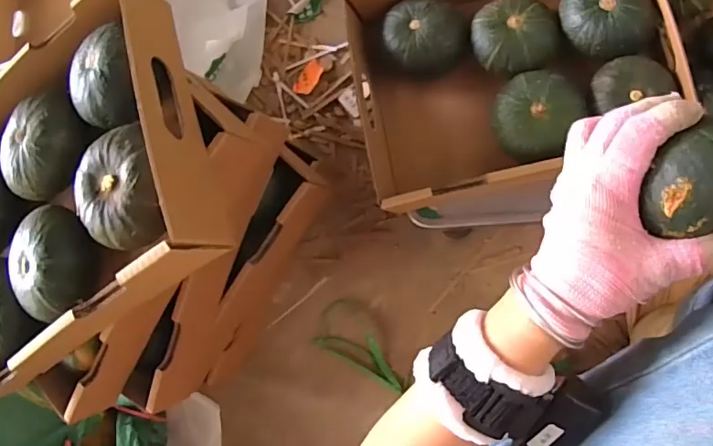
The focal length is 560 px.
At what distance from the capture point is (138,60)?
0.39 meters

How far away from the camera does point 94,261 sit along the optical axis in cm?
46.1

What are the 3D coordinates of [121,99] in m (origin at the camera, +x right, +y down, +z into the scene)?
(-0.200, -0.105, 0.430)

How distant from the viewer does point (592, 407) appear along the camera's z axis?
311 millimetres

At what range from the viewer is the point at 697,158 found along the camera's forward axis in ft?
0.82

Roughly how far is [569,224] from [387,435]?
0.17m

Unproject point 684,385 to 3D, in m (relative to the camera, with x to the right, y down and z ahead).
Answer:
(0.188, 0.092, 0.274)

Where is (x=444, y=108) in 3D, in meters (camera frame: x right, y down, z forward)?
(0.097, -0.131, 0.628)

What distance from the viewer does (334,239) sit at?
77.5 cm

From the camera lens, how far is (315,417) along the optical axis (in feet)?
2.52

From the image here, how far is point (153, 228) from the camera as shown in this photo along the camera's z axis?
16.23 inches

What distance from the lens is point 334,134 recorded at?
0.78 metres

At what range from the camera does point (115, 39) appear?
0.42m

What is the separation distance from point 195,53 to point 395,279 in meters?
0.46
